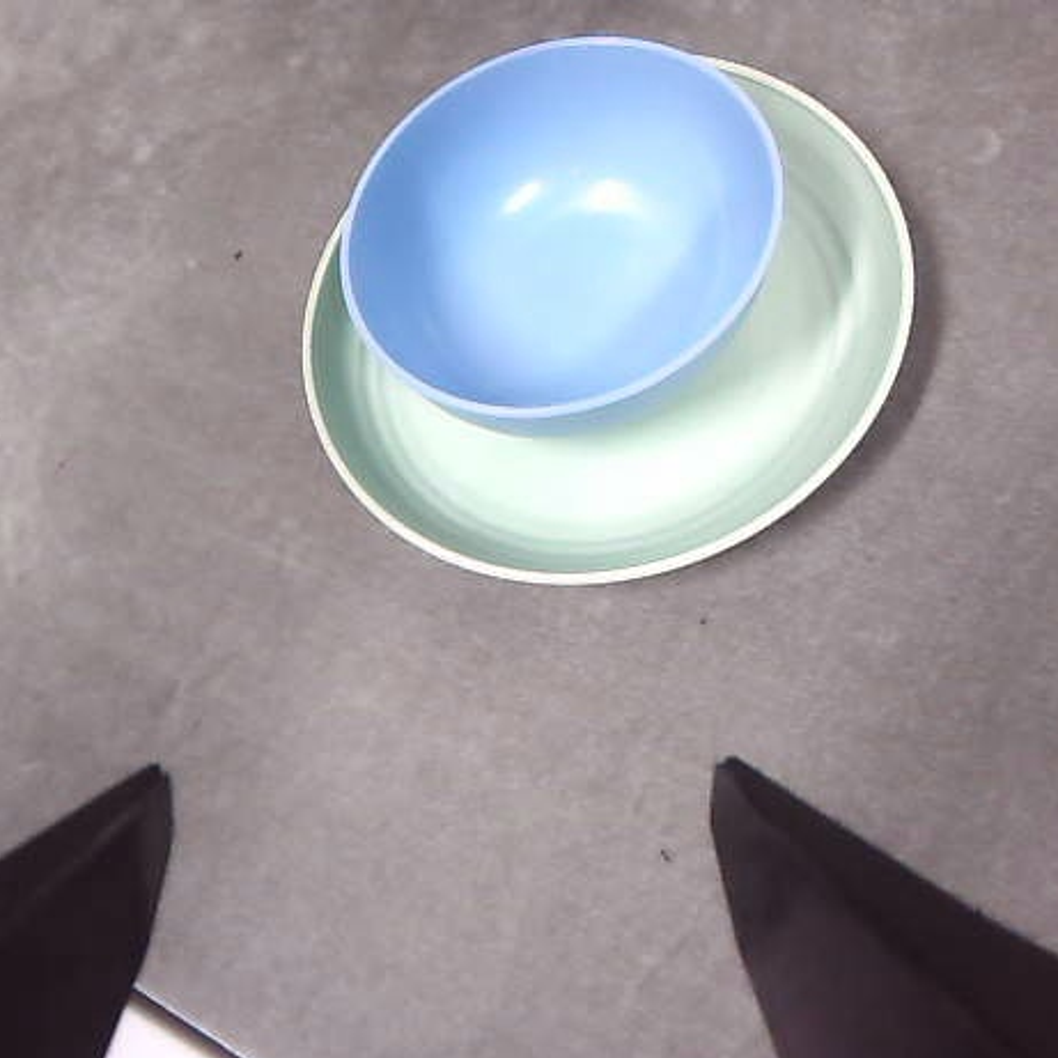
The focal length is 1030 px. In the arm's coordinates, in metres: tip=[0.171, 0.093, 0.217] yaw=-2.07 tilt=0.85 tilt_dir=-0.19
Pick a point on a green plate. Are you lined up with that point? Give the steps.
Green plate: at (613, 503)
Going straight down, the gripper lands at: (661, 927)
Error right in the picture ~ -0.004 m
Error up in the picture ~ 0.130 m
Picture right, in the arm's axes = (cos(yaw), sin(yaw)) = (cos(-2.07), sin(-2.07)) = (-0.479, -0.878)
Picture up, in the arm's axes = (-sin(yaw), cos(yaw)) = (0.878, -0.479)
Move = error right * picture right + error up * picture up = -0.004 * (-0.479, -0.878) + 0.130 * (0.878, -0.479) = (0.116, -0.059) m
Target = tip + move = (0.171, 0.093) + (0.116, -0.059) = (0.287, 0.034) m
Length of the move = sqrt(0.116**2 + (-0.059)**2) = 0.130 m
Lined up (within 0.02 m)? 0.130 >= 0.02, so no
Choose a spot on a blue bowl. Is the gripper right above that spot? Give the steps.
Blue bowl: at (563, 228)
Going straight down, the gripper lands at: (661, 927)
Error right in the picture ~ -0.015 m
Error up in the picture ~ 0.246 m
Picture right, in the arm's axes = (cos(yaw), sin(yaw)) = (cos(-2.07), sin(-2.07)) = (-0.479, -0.878)
Picture up, in the arm's axes = (-sin(yaw), cos(yaw)) = (0.878, -0.479)
Move = error right * picture right + error up * picture up = -0.015 * (-0.479, -0.878) + 0.246 * (0.878, -0.479) = (0.223, -0.105) m
Target = tip + move = (0.171, 0.093) + (0.223, -0.105) = (0.394, -0.012) m
Length of the move = sqrt(0.223**2 + (-0.105)**2) = 0.246 m
Lined up (within 0.02 m)? 0.246 >= 0.02, so no
